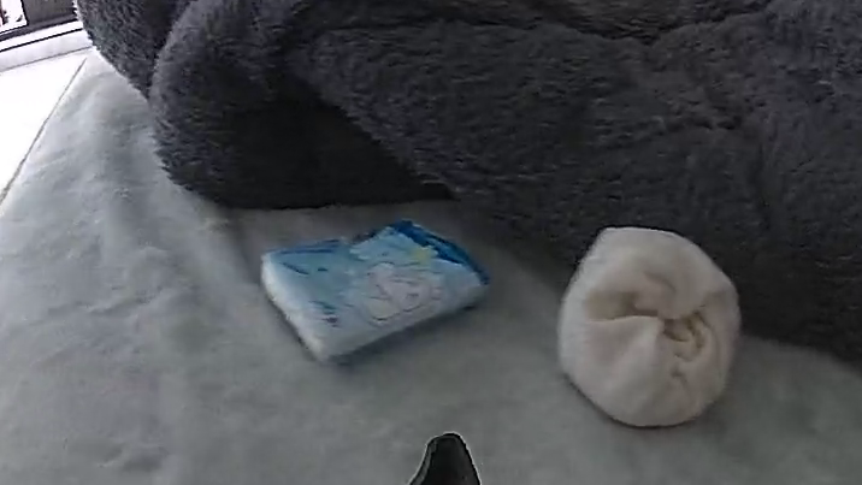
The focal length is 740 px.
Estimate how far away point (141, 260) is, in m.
0.320
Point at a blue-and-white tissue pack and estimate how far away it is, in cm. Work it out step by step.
Pixel: (375, 289)
Edges: (283, 315), (459, 246)
Span in the image = √((459 - 283)² + (315 - 246)²) = 189 px
True span ≈ 7.4 cm
Depth = focal length × true span / span in the image = 740 × 7.4 / 189 = 29.0 cm
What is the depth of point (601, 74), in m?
0.267
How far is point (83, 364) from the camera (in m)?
0.269
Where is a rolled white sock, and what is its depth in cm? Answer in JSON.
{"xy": [651, 325], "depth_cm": 21.6}
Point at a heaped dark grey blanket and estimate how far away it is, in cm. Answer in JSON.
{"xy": [700, 90], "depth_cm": 26.1}
